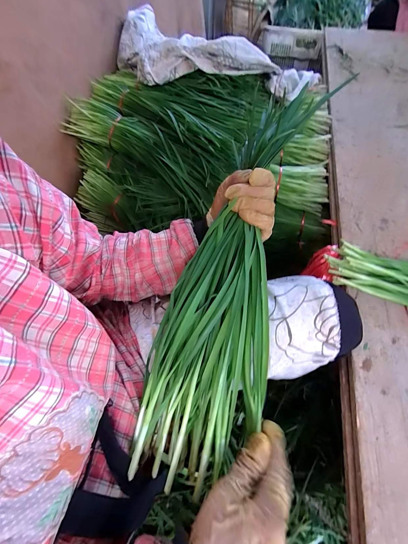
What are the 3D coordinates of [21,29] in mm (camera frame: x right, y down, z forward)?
(-360, -479, 471)

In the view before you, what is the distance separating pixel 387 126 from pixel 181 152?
0.54 m

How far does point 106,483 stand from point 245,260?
0.924ft

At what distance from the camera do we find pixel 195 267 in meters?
0.29

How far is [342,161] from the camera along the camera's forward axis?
54.5 centimetres

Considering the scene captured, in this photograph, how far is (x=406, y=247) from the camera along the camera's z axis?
0.42m

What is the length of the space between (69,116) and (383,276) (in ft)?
2.47

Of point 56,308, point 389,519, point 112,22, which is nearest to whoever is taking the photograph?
point 56,308

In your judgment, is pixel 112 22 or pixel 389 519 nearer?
pixel 389 519

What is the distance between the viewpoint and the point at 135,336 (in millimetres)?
339

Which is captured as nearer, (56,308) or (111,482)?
(56,308)

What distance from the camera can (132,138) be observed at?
1.934 feet

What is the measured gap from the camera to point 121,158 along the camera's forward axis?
63.1cm

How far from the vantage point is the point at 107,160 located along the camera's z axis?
630 mm

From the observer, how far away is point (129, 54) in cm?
69.4

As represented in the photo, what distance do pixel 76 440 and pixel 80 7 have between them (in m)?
0.91

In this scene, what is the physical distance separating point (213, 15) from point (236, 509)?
2383mm

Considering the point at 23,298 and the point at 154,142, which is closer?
the point at 23,298

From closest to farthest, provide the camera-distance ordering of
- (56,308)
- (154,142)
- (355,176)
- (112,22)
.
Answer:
1. (56,308)
2. (355,176)
3. (154,142)
4. (112,22)

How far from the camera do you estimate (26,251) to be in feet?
0.59

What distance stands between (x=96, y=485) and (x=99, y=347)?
0.14m

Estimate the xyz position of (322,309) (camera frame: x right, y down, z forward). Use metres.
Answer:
(0.148, 0.046, 0.297)

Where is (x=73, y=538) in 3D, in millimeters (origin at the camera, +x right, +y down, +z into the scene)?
(-121, 248, 222)
